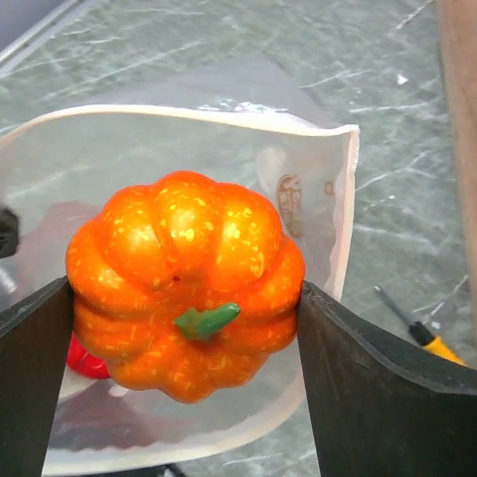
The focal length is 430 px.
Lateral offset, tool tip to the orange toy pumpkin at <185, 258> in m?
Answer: 0.001 m to the right
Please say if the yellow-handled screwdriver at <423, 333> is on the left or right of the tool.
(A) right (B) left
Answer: (A)
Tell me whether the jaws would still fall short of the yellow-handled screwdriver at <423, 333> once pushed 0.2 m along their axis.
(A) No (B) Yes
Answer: (A)
